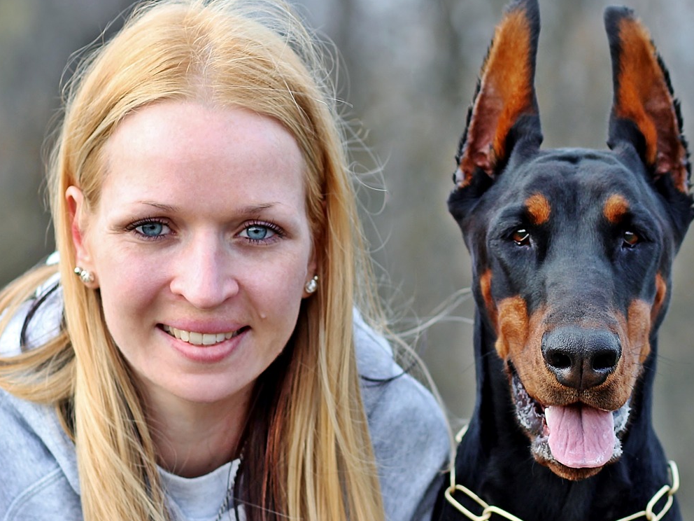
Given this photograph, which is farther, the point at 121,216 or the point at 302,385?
the point at 302,385

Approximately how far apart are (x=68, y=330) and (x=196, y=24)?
963mm

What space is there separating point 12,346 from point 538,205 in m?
1.55

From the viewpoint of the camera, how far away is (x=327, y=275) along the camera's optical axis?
2.70 metres

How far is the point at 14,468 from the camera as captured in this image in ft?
8.40

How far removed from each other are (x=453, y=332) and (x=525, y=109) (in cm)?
533

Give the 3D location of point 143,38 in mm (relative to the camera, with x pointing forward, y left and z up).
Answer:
(2557, 558, 608)

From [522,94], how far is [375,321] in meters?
1.04

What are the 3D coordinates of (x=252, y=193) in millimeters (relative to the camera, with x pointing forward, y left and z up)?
(2320, 233, 166)

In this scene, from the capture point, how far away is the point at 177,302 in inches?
92.6

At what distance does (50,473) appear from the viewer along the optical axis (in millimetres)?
2585

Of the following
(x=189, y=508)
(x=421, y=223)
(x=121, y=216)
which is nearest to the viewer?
(x=121, y=216)

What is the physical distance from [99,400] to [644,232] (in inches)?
60.0

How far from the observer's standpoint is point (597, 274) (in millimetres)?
2300

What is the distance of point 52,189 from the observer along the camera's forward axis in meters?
2.87

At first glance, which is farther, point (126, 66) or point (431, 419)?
point (431, 419)

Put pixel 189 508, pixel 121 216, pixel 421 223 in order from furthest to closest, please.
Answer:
pixel 421 223 → pixel 189 508 → pixel 121 216

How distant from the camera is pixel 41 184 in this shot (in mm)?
4081

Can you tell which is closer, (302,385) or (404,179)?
(302,385)

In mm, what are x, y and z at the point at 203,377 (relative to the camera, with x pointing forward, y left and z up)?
(2434, 373, -302)

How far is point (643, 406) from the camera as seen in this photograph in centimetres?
249

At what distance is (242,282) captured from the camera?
2360mm

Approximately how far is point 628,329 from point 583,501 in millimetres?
470
